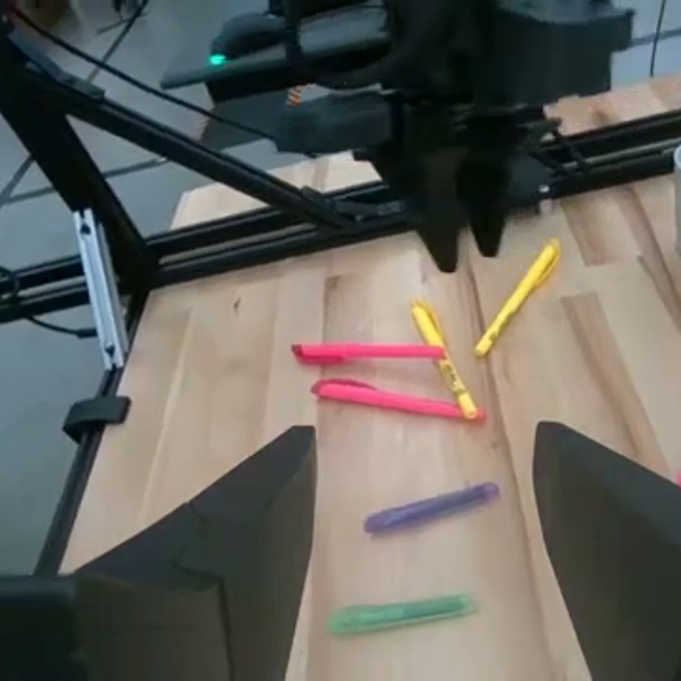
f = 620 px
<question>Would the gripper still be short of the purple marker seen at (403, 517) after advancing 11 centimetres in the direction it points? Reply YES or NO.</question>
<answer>YES</answer>
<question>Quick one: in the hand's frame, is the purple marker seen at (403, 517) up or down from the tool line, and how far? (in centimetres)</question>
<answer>It's 19.0 centimetres down.</answer>
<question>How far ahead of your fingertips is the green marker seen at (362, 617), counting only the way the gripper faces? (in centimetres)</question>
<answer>Estimated 18.9 centimetres.</answer>
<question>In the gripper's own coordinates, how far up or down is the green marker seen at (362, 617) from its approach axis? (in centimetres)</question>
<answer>It's 22.5 centimetres down in the gripper's frame.</answer>
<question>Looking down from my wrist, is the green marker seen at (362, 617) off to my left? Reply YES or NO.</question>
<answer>YES</answer>
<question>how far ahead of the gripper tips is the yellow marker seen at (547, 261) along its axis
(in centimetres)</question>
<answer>Around 41.7 centimetres to go.</answer>
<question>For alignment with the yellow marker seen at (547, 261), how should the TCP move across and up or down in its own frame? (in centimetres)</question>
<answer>Go 13.9 centimetres right and 6.2 centimetres down.</answer>
